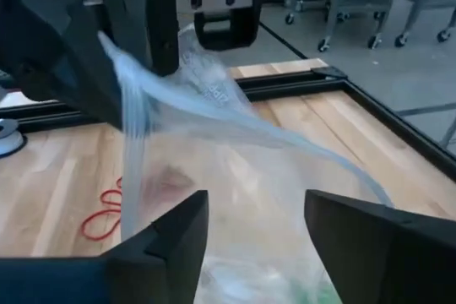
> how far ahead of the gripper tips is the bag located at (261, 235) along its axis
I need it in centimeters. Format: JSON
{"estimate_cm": 16.5}
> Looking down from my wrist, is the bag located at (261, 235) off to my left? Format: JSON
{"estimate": false}
